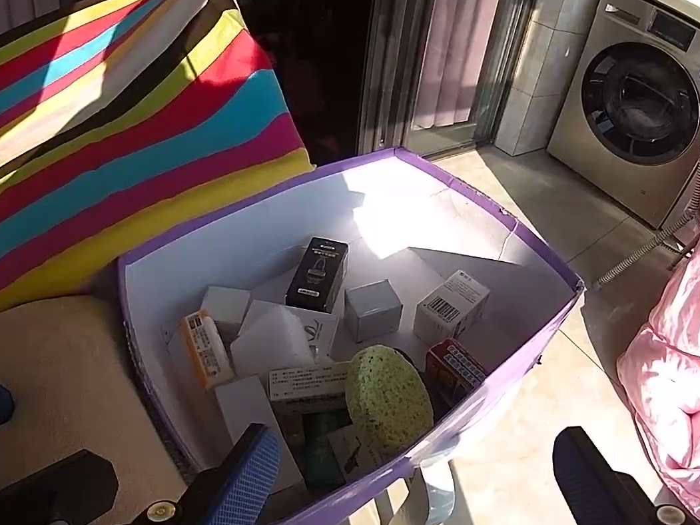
With the box at <319, 274> as the goal, is the required motion of the white barcode carton at <452, 308> to the left or to the right in the image? Return JSON.
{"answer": "left"}
For the white barcode carton at <452, 308> to reach the whole green sponge, which vertical direction in the image does it need to move? Return JSON.
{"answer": "down"}
Is the box at <319, 274> too wide for fingers limited to a 2 cm opening? Return JSON.
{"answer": true}
Check this for me: is the white barcode carton at <452, 308> wider than 9 cm? Return JSON.
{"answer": false}
Vertical direction only, in the image: which way is the box at <319, 274> from the whole green sponge, up or down? Return JSON.
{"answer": "up"}
